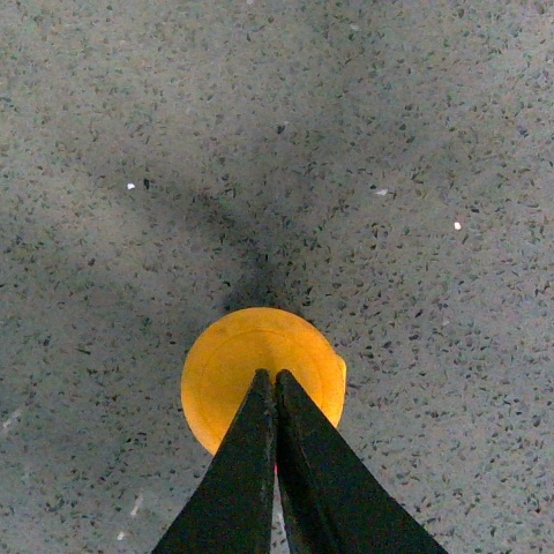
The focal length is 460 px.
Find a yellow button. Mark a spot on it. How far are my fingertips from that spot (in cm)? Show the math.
Where the fingertips would meet: at (271, 385), depth: about 10.0 cm
Yellow button: at (252, 339), depth: about 10.9 cm
Ahead = object depth - fingertip depth = 10.9 - 10.0 = 0.9 cm
Right of the fingertips: about -0.4 cm
Down from the fingertips: about -0.9 cm
Distance = sqrt(ahead^2 + right^2 + down^2) = sqrt(0.9^2 + (-0.4)^2 + (-0.9)^2) = 1.3 cm
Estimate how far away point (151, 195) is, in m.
0.175
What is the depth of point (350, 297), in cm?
16.7
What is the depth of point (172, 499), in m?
0.167
